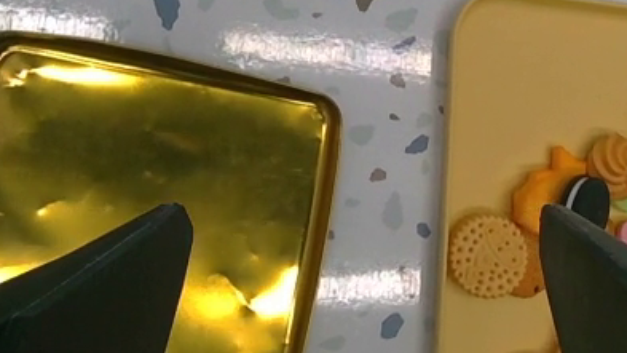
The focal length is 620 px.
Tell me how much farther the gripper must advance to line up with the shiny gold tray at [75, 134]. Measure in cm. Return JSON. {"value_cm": 11.1}
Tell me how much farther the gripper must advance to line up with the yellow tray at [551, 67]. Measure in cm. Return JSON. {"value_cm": 19.8}
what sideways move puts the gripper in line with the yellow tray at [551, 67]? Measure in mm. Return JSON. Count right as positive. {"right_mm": 106}
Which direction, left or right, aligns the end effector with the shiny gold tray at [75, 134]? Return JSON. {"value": "left"}
